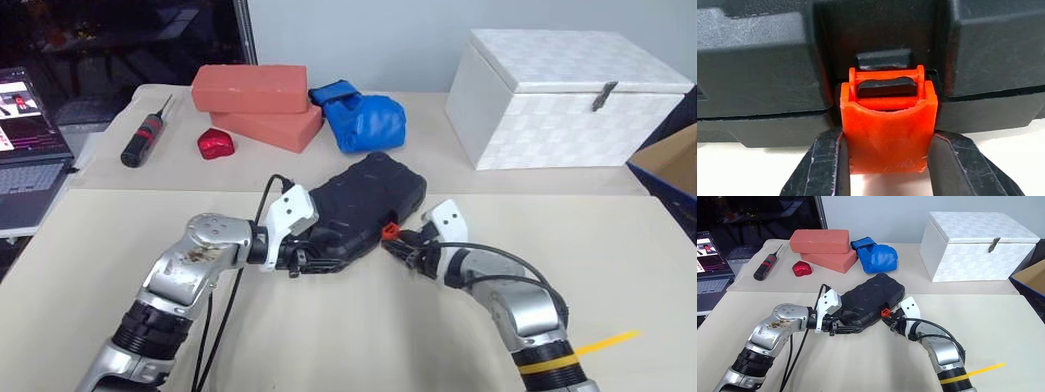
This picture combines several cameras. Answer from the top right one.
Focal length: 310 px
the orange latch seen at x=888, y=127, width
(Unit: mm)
About 29 mm across.
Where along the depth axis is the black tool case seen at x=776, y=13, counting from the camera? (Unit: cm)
It's 8.3 cm away.
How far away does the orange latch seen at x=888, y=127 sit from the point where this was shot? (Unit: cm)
Maybe 9.6 cm.
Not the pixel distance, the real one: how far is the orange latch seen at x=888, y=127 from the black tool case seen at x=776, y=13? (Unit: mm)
About 45 mm.
